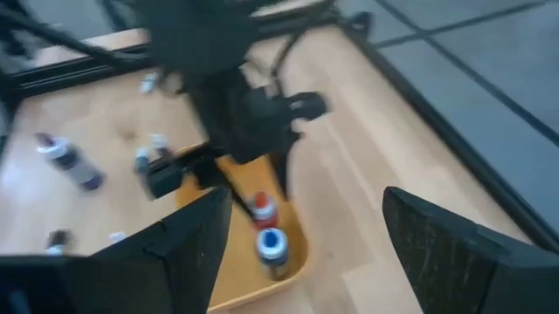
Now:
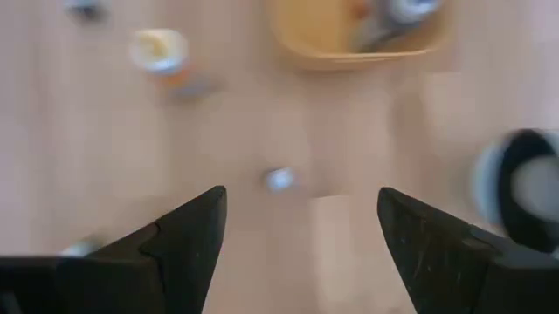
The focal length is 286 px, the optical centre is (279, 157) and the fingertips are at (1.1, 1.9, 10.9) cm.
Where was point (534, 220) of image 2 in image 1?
out of view
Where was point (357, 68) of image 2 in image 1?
[278, 290]
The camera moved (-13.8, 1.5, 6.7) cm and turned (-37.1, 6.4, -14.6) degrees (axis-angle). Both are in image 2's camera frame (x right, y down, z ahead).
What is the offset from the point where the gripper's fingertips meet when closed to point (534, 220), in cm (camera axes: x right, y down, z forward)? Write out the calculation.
In image 1: out of view, so can't triangulate
Depth by eye ~ 22.9 cm
Right of the camera ~ 20.7 cm
Down from the camera ~ 5.1 cm
From the fingertips = (right, down, depth) - fingertips = (20.7, 5.1, 22.9) - (1.1, 1.9, 10.9) = (19.6, 3.2, 12.0) cm
Between the fingers? no
